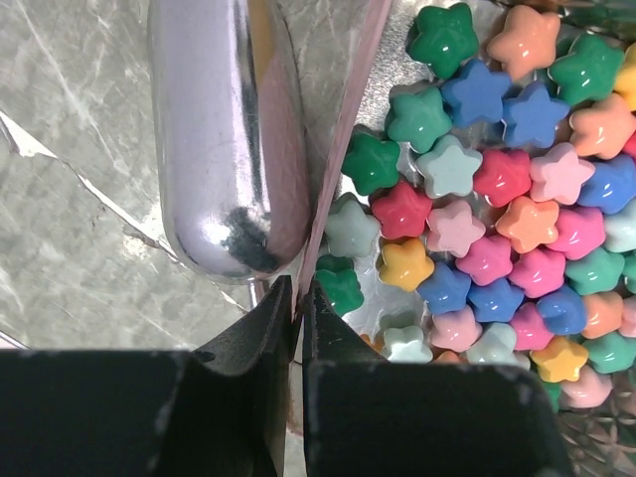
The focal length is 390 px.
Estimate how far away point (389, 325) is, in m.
0.191
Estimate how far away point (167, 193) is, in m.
0.127
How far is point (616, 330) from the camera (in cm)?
18.3
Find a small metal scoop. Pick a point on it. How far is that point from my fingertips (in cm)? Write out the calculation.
Where the fingertips would meet: pixel (301, 287), depth ≈ 14.9 cm
Small metal scoop: pixel (226, 99), depth ≈ 11.6 cm
Ahead = object depth - fingertip depth = 11.6 - 14.9 = -3.3 cm
Right of the fingertips ≈ -2.1 cm
Down from the fingertips ≈ -6.0 cm
Total distance = √(ahead² + right² + down²) = √((-3.3)² + (-2.1)² + (-6.0)²) = 7.2 cm
